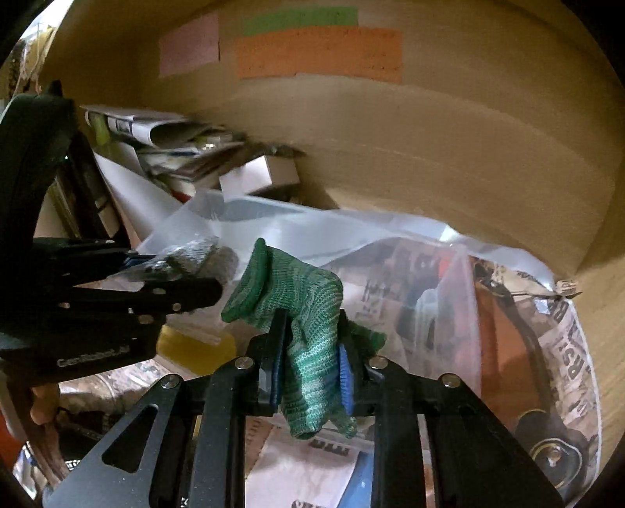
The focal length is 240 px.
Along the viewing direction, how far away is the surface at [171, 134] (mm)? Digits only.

224

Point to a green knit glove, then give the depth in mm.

[309, 324], 99 mm

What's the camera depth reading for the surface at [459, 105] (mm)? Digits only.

166

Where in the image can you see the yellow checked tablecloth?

yellow checked tablecloth not found

